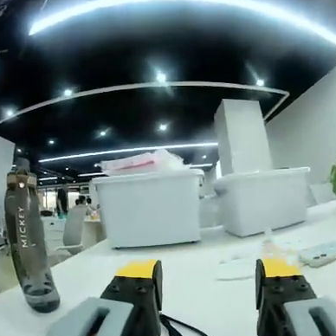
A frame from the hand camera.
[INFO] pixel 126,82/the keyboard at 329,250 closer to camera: the keyboard at 329,250
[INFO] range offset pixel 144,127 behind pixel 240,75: 1.82 m
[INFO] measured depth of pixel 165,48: 2.21 m
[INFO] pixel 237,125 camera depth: 2.90 m
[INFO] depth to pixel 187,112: 3.89 m
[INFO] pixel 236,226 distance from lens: 0.63 m
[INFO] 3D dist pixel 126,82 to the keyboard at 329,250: 3.29 m
